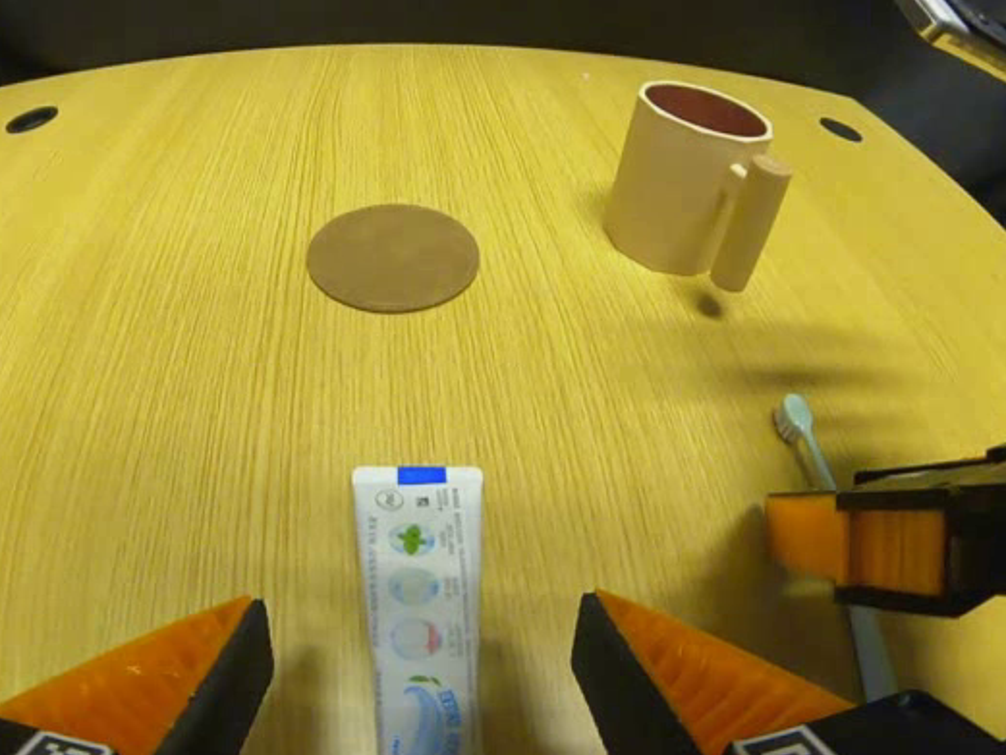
Suppose a toy car drives from the cup straight to the photo's left side. Does it have to cross the middle of the photo?
yes
Would nudging the camera leftward bring the cup closer to the middle of the view?
no
